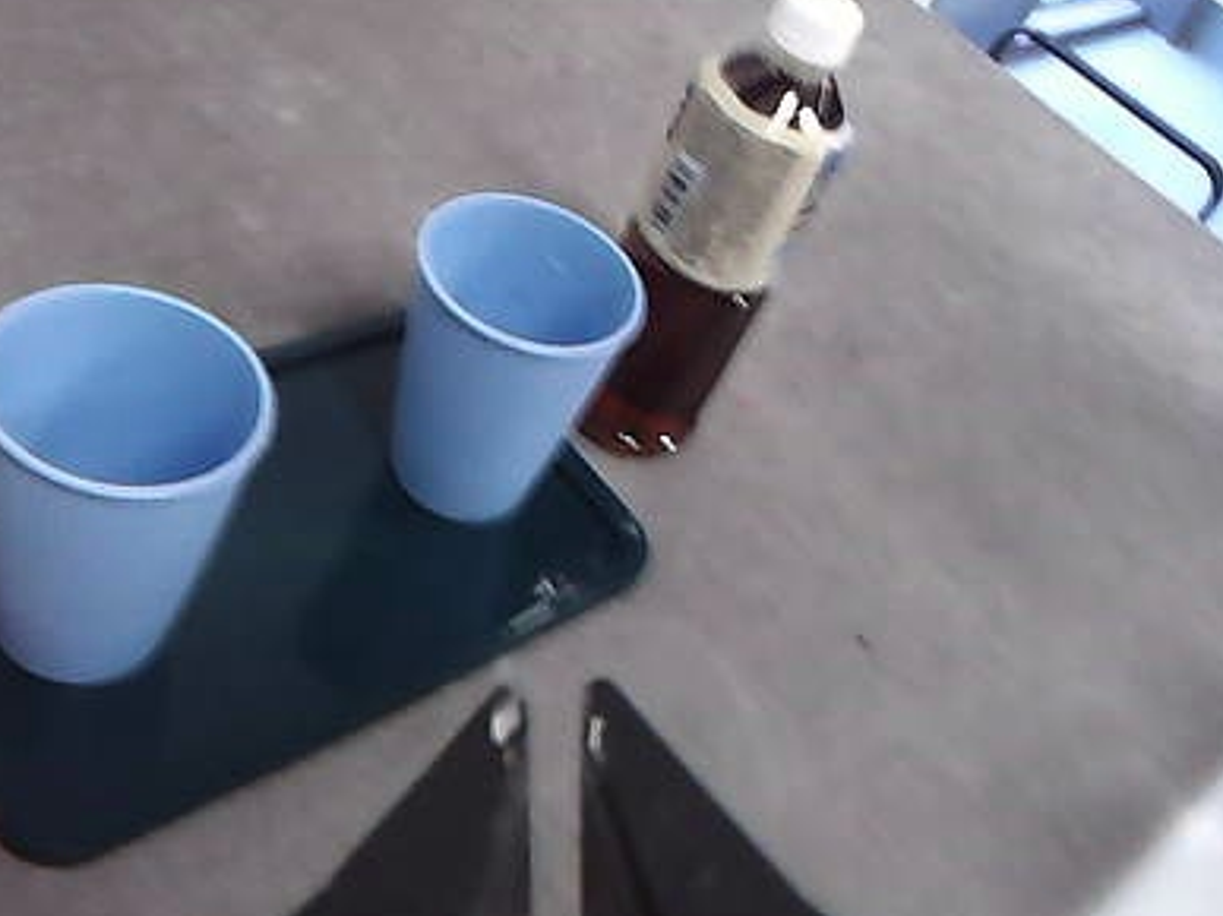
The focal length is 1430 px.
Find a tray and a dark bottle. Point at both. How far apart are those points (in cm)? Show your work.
Tray: pixel (349, 601), depth ≈ 52.5 cm
Dark bottle: pixel (763, 131), depth ≈ 52.1 cm
Offset in the image plane ≈ 22.9 cm
Depth offset = 52.5 − 52.1 = 0.4 cm
Total distance = √(offset in the image plane² + depth offset²) = √(22.9² + 0.4²) = 22.9 cm
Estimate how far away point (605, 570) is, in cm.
57.6
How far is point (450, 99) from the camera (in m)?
0.789
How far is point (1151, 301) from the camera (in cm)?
88.6
